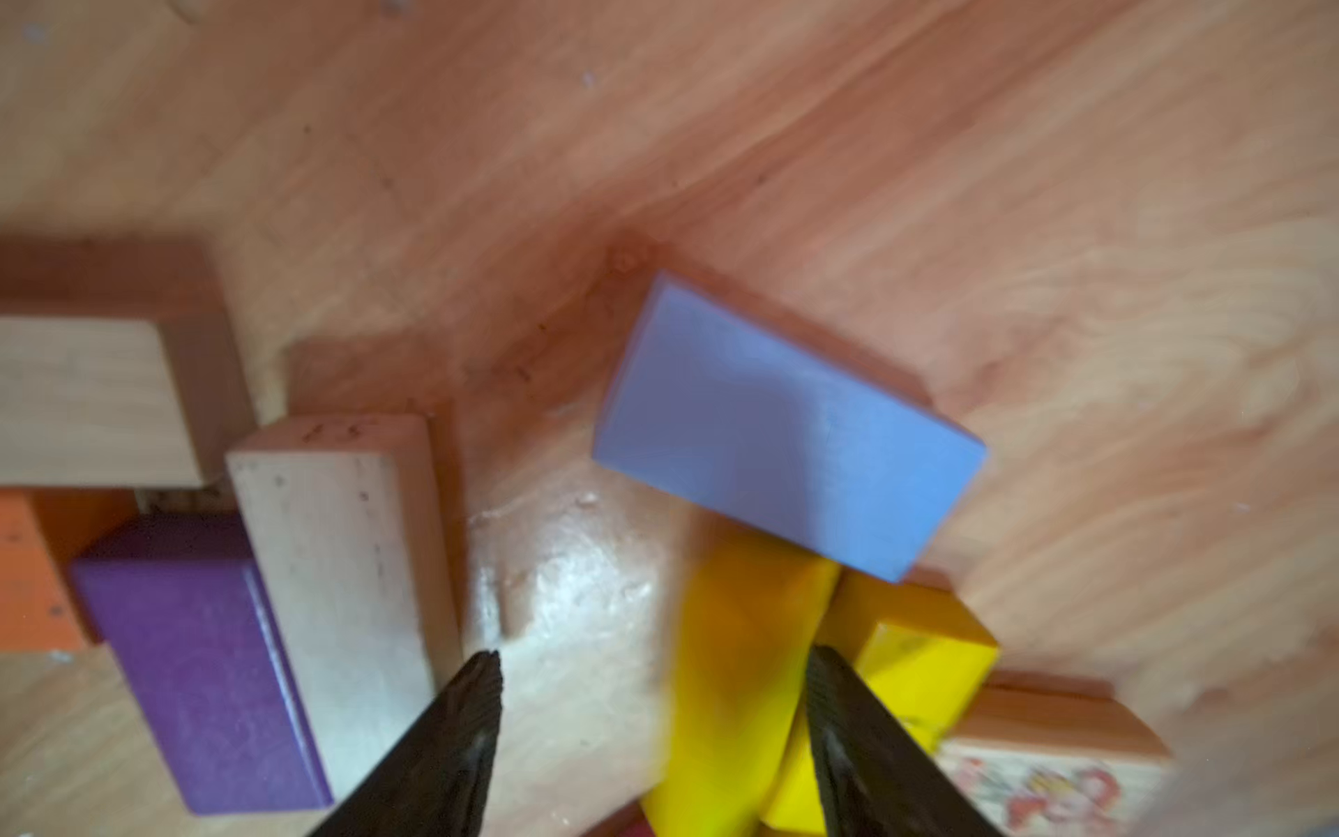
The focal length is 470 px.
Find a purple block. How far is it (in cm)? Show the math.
Pixel: (746, 425)
Edges: (740, 520), (825, 360)
Apparent size = sqrt((825 - 740)^2 + (520 - 360)^2) = 181 px
True size ≈ 2.8 cm
Depth = focal length * true size / apparent size = 470 * 2.8 / 181 = 7.3 cm
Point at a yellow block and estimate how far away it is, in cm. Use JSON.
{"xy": [913, 640], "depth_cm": 9.1}
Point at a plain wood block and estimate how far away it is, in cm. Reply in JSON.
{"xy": [332, 478], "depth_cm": 7.3}
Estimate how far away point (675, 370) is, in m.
0.069
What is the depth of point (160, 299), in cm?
7.6
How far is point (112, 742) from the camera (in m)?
0.108
